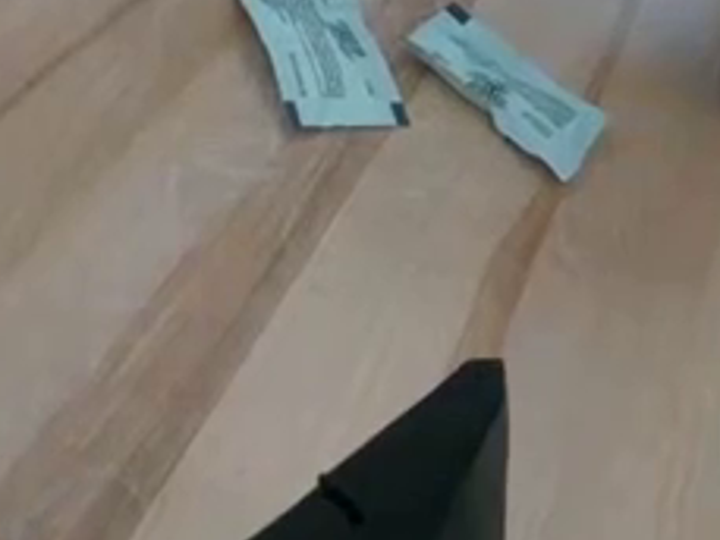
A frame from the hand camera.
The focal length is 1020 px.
Quick one: depth of point (215,61)? -> 25.9 cm.
Along the viewing direction, how far away is point (158,387)? -> 20.5 cm.
Could you estimate how far the table at pixel (620,441) is from the camera? -> 22.8 cm.
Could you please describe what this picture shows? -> Two small, pale packets with printed text lie on a light wooden surface, with a dark gripper tip reaching in from the bottom edge.
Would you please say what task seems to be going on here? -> The gripper may be about to pick up or move one of the small packets, though the photo alone doesn't make this certain.
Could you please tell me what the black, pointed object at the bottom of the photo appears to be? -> It appears to be part of the robot's or hand-held gripper.
